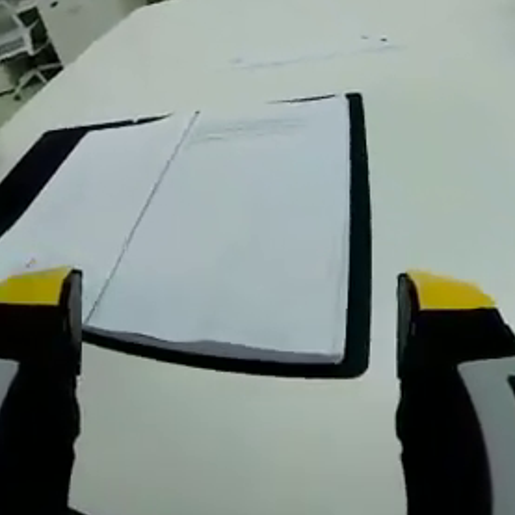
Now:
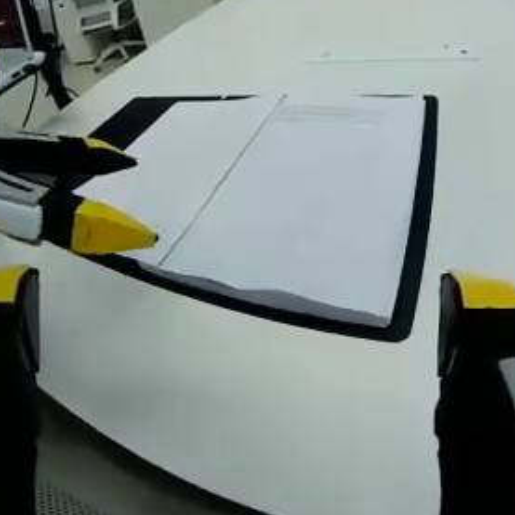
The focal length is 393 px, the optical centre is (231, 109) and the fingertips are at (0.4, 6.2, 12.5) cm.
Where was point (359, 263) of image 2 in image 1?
[299, 292]
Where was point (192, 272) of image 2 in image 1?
[121, 327]
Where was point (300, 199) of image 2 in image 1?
[225, 230]
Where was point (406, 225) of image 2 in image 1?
[345, 242]
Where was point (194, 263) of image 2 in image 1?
[120, 317]
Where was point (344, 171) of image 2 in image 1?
[270, 191]
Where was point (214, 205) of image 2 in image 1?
[135, 247]
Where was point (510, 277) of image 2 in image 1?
[466, 277]
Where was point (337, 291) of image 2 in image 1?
[281, 337]
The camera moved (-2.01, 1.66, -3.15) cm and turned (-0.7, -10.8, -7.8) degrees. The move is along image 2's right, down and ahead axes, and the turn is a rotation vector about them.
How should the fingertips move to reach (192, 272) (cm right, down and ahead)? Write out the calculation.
Same point in image 1: (121, 327)
Lens distortion: too large to triangulate
Depth by eye: about 29.0 cm
Right of the camera: about -3.1 cm
Down from the camera: about 12.8 cm
Offset = (right, down, depth) - fingertips = (-3.1, 12.8, 29.0) - (0.4, 6.2, 12.5) = (-3.5, 6.6, 16.5) cm
Between the fingers? no
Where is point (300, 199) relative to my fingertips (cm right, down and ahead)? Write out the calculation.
Same point in image 1: (225, 230)
Lens distortion: small
Corrected for the turn = (225, 230) rotated by (0.7, 10.8, 7.8) degrees = (283, 229)
Parallax in y = 229 - 199 = 30 px
Pixels from centre = 229 - 109 = 120 px
Depth = (focal length * move down - pixels from centre * move ahead) / parallax = (393 * 1.66 - 120 * (-3.15)) / 30 = (652.38 - (-378)) / 30 = 1030.38 / 30 = 34.3 cm
Right of the camera: about 6.2 cm
Down from the camera: about 8.1 cm
Offset = (right, down, depth) - fingertips = (6.2, 8.1, 34.3) - (0.4, 6.2, 12.5) = (5.8, 1.9, 21.8) cm
Between the fingers? no
